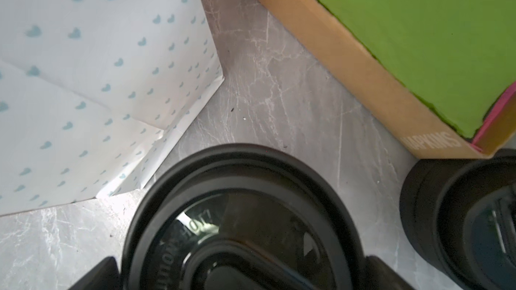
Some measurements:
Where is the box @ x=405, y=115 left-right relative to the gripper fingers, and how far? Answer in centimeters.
10.9 centimeters right
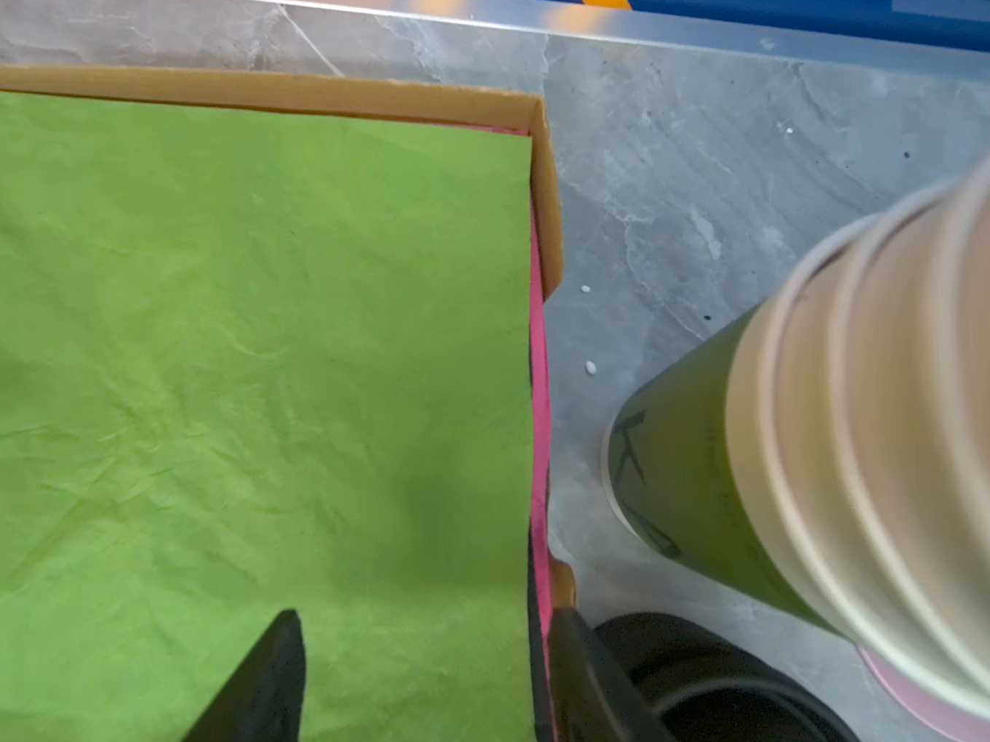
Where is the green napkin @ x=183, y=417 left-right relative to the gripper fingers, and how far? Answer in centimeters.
7.6 centimeters left
